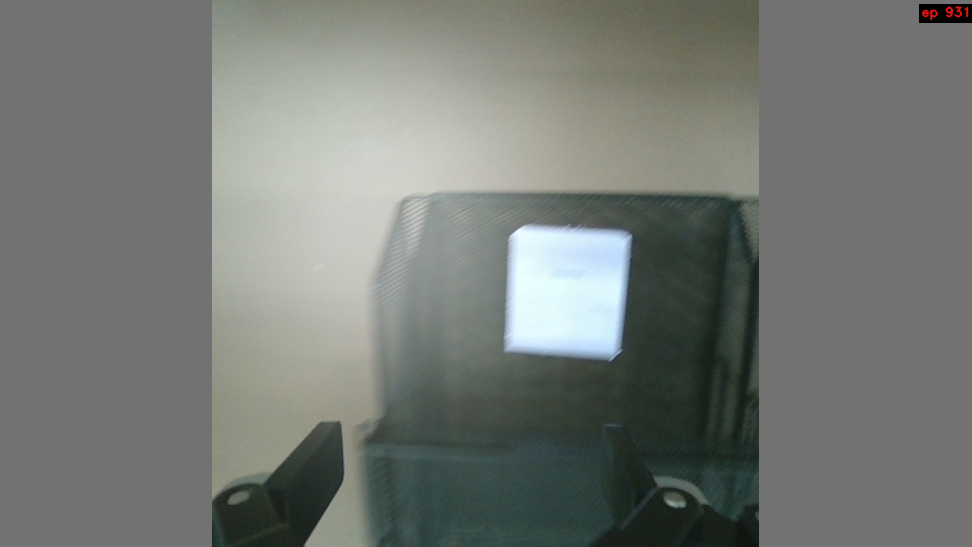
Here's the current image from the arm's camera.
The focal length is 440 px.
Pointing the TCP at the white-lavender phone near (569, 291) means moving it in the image up.
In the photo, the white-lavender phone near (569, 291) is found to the right of the gripper.
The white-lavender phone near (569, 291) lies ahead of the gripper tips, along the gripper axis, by 5.1 inches.
